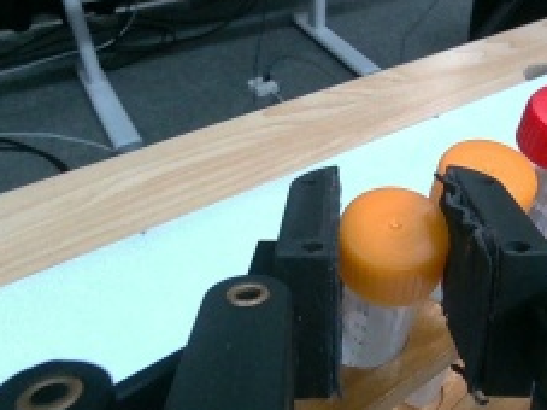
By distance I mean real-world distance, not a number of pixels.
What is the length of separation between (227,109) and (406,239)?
4.672 feet

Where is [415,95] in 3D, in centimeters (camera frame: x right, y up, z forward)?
(11.2, 8.6, 39.8)

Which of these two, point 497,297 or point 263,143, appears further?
point 263,143

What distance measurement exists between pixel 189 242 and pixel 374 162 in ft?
0.39

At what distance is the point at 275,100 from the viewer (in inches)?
58.88

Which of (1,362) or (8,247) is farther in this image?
(8,247)

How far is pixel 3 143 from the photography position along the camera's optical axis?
1416 mm

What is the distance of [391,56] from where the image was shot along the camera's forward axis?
1673 mm

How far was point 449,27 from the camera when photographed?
1.81m

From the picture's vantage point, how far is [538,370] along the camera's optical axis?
0.07 m

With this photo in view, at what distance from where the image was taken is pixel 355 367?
103 mm

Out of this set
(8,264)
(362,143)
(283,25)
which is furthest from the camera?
(283,25)

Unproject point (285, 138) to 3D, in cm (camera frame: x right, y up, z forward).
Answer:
(0.9, 4.6, 36.2)

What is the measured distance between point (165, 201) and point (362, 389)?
238mm

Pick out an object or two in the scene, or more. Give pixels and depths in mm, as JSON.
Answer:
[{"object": "orange-capped tube", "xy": [389, 268], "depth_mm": 84}]

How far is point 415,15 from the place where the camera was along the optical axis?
1.90 meters

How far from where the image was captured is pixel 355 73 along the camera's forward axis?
157.6cm

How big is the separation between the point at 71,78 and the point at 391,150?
4.999 ft
